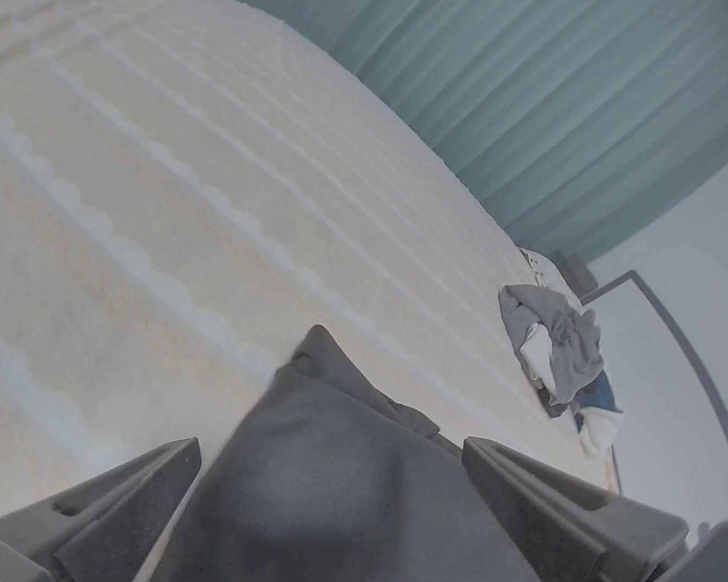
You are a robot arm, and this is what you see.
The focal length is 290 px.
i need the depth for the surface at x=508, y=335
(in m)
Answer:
0.466
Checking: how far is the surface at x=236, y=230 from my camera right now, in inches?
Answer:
6.9
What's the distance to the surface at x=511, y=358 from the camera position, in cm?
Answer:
41.6
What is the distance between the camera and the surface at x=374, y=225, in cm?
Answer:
31.5
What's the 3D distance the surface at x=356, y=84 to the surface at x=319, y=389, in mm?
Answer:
1086
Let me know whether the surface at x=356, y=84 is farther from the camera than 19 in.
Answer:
yes
